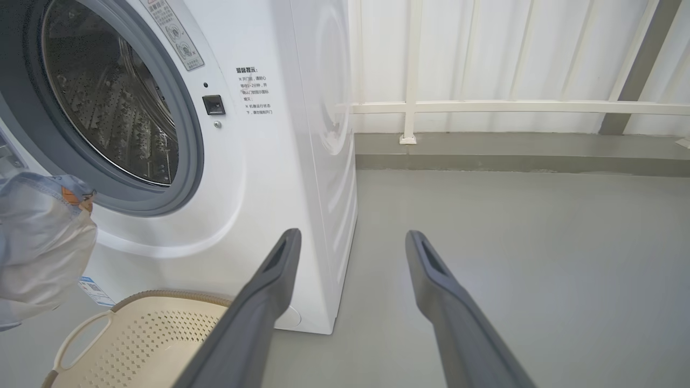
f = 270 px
[request] Give me the range from the camera to the spot at pixel (588, 229).
[reply] 717 millimetres
[request] Depth to the spot at pixel (375, 65), please.
[reply] 1010 millimetres
[request] Depth estimate for the spot at pixel (184, 336), please.
[reply] 523 millimetres
[request] How far away from the viewer does the spot at pixel (531, 161) sit?
[reply] 989 millimetres
[request] Does the spot at pixel (470, 51) or the spot at pixel (187, 290) sit farther from the camera?
[reply] the spot at pixel (470, 51)
[request] What depth would a depth sensor at the camera report for the spot at pixel (236, 234)?
[reply] 384 millimetres
[request] How far is the spot at pixel (187, 290) away from the spot at pixel (375, 65)?
[reply] 948 millimetres
